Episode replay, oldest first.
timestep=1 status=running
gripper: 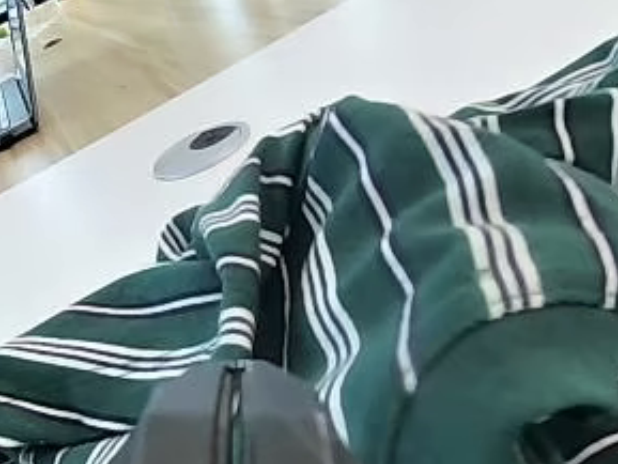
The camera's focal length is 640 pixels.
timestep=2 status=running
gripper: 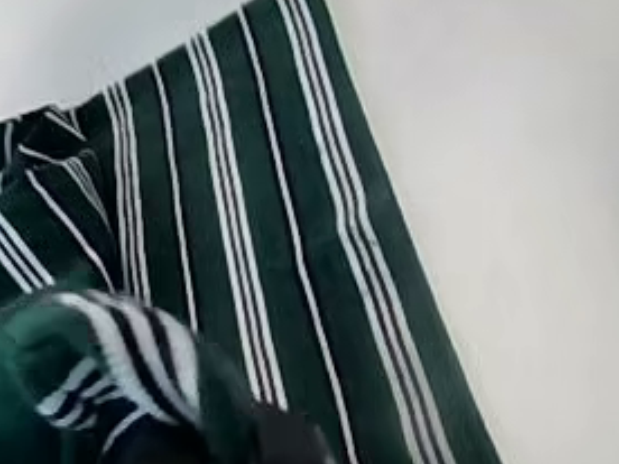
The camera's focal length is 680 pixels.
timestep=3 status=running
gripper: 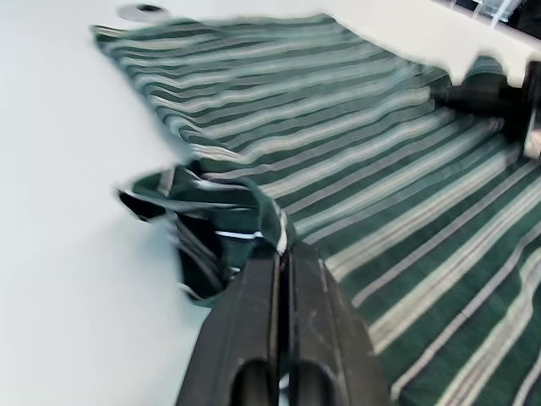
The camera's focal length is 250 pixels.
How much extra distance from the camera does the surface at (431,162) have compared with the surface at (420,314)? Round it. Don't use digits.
Seven centimetres.
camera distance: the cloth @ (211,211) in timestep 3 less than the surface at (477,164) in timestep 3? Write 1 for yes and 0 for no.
1
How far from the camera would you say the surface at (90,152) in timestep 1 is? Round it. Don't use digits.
Forty-two centimetres.
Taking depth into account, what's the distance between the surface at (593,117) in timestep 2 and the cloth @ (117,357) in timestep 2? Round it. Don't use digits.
Seventeen centimetres.
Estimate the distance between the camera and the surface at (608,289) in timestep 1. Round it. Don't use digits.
Thirteen centimetres.
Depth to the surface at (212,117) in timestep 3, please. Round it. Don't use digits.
Twenty centimetres.
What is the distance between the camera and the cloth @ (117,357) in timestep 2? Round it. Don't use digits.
Seven centimetres.
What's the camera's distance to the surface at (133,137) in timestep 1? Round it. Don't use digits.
Forty-two centimetres.
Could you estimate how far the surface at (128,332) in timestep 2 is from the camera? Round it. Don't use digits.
Seven centimetres.
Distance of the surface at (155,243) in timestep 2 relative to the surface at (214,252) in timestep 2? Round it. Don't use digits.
Two centimetres.
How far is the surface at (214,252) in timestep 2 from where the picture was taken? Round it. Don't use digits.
Twenty-one centimetres.
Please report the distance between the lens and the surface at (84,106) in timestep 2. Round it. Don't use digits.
Twenty-seven centimetres.
